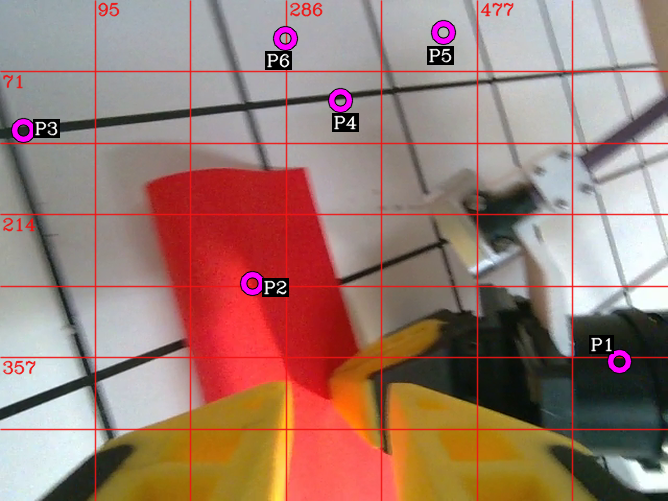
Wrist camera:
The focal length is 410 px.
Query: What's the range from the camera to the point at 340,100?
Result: 9.3 inches
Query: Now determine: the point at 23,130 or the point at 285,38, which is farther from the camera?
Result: The point at 285,38
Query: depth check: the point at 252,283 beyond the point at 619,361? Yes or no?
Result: Yes
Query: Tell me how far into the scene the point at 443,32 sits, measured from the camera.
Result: 11.3 inches
